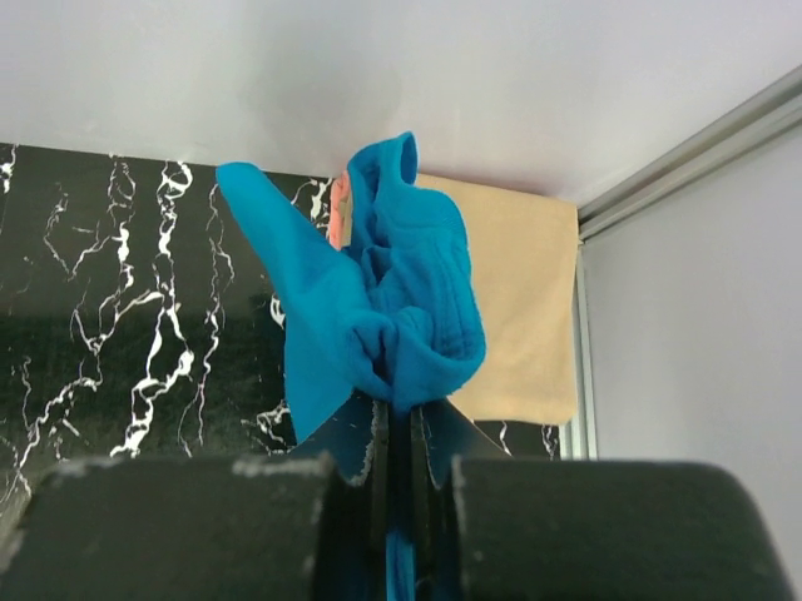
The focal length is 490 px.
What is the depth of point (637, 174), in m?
0.47
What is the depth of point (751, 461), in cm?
37.0
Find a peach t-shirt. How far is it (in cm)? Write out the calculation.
Location: (519, 301)
Edges: (495, 420), (499, 188)
Apparent size = √((499 - 495)² + (420 - 188)²) = 232 px
Real size ≈ 21.6 cm
Depth = focal length · real size / apparent size = 490 · 21.6 / 232 = 45.6 cm
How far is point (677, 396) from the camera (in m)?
0.44
